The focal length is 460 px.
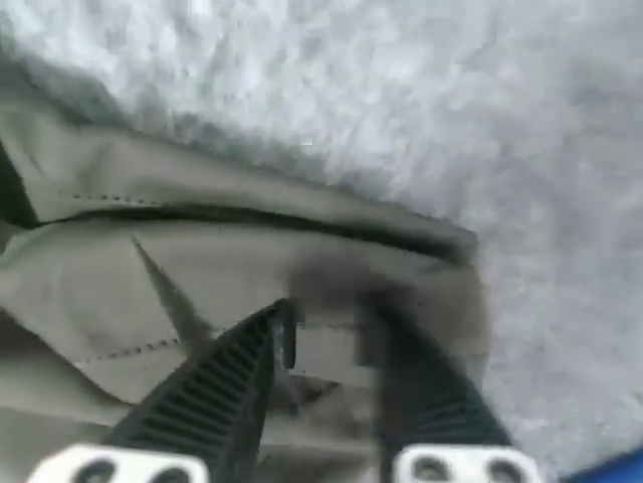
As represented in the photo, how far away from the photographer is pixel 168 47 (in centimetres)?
11.8

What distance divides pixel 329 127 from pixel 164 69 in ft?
0.150

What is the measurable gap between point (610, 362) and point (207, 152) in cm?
15.0

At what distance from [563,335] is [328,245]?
0.088 m

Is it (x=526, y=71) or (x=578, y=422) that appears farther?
(x=578, y=422)

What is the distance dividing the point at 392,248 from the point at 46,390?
0.112 meters

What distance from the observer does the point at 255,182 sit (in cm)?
12.6

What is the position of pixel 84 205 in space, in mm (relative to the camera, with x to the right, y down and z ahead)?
(-65, -9, 129)

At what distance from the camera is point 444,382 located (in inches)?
3.82

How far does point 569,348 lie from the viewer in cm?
15.5

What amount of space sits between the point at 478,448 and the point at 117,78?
0.120 metres

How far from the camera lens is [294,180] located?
128 mm

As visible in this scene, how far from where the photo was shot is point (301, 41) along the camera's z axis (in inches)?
4.57

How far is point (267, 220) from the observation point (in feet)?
0.423

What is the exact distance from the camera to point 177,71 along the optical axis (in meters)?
0.120

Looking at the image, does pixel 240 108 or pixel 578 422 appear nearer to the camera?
pixel 240 108

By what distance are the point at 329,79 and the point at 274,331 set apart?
0.221ft

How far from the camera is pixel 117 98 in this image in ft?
0.406

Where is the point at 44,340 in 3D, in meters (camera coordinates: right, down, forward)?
(-0.081, 0.031, 0.136)

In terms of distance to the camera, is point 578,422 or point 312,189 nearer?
point 312,189

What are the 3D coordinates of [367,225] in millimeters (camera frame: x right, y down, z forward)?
(14, -3, 127)
